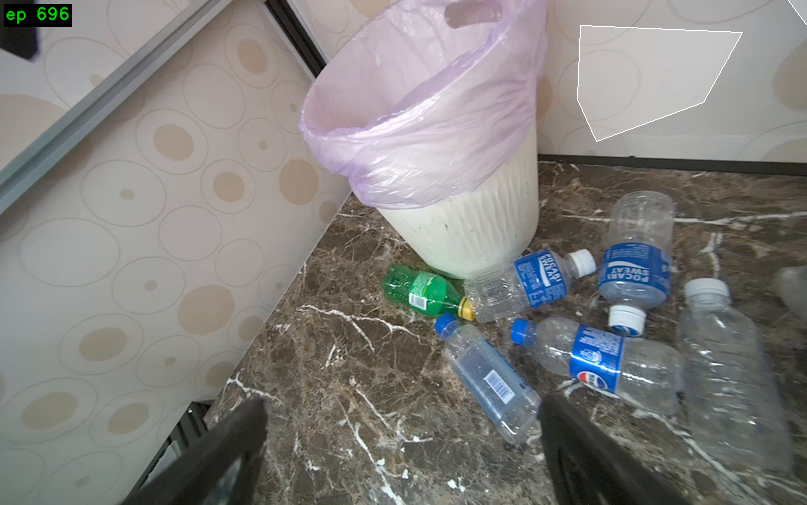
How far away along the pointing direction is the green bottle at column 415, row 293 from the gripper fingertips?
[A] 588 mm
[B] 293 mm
B
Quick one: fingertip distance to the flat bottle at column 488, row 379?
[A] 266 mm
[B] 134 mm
A
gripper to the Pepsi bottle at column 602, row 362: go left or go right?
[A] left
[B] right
B
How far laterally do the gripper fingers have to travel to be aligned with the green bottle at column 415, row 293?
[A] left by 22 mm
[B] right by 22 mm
B
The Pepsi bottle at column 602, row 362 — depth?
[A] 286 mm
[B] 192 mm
A
